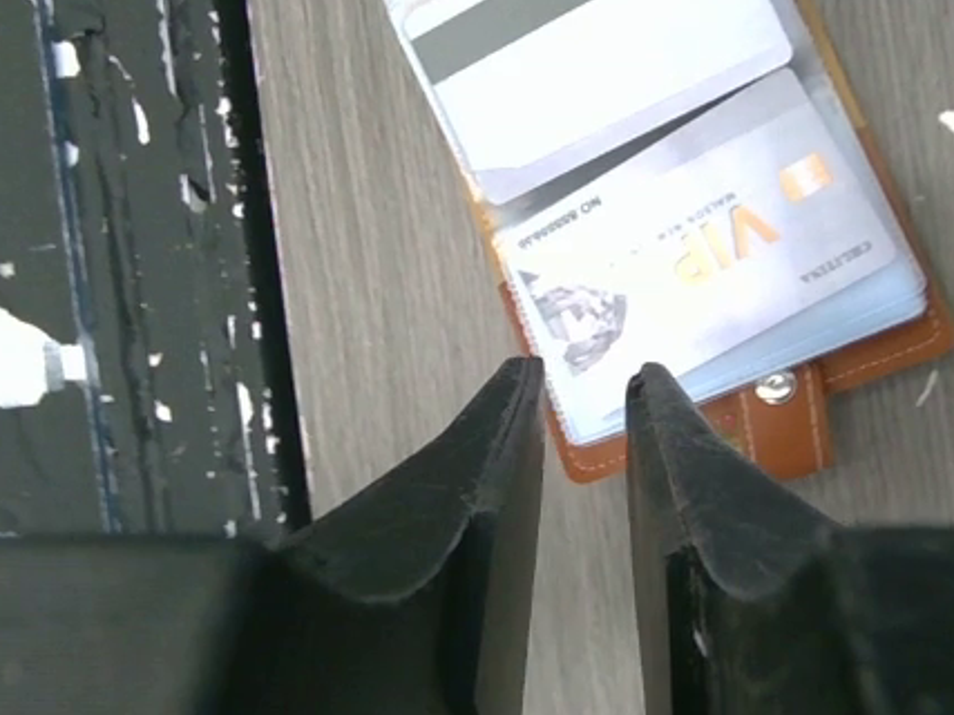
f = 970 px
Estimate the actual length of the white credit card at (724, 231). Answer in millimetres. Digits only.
90
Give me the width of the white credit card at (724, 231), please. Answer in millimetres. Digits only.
52
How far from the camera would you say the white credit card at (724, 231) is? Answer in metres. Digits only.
0.236
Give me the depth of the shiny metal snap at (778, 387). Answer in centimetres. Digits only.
23.3
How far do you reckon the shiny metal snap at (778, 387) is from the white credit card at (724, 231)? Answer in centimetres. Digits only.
4.0
